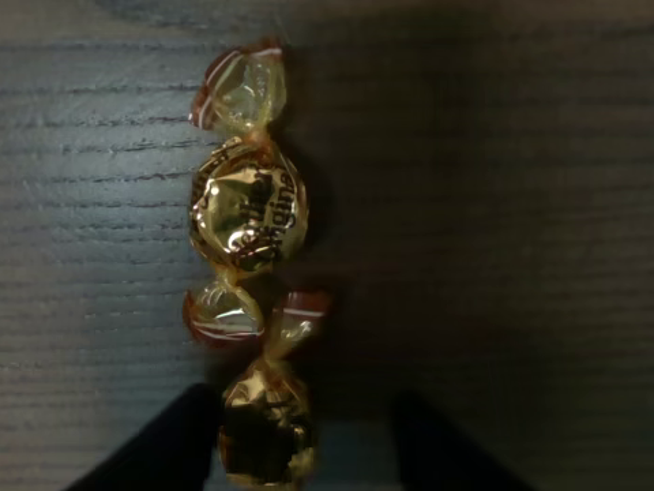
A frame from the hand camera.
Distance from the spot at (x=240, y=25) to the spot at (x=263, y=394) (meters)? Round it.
0.07 meters

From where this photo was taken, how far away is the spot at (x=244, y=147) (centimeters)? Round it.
8 centimeters

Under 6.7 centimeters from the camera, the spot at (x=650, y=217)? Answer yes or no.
no

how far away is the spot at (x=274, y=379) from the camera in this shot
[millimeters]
85 millimeters

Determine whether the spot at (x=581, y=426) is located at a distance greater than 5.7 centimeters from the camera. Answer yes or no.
yes

